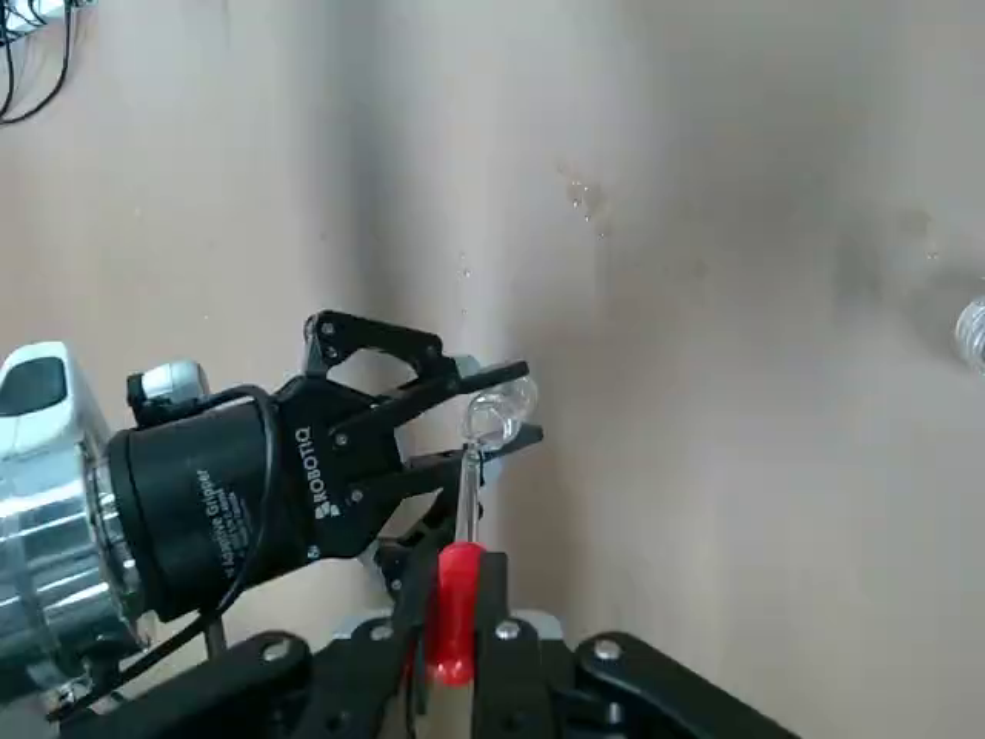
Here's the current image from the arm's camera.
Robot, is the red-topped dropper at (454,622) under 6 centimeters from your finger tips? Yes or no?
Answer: Yes.
